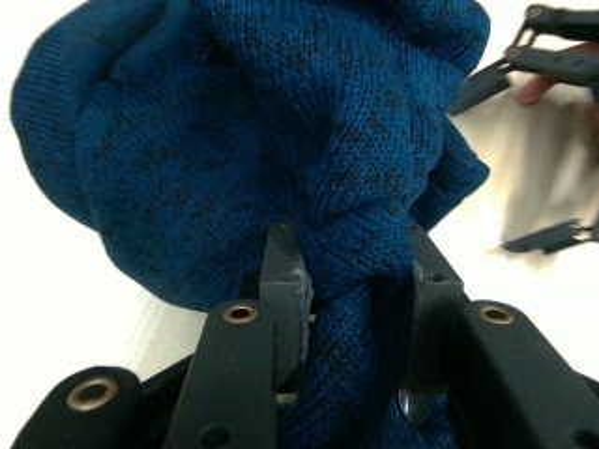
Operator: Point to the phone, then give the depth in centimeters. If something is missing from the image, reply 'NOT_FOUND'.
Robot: NOT_FOUND
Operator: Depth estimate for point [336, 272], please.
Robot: Roughly 8.1cm
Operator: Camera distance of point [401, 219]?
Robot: Roughly 8.3cm
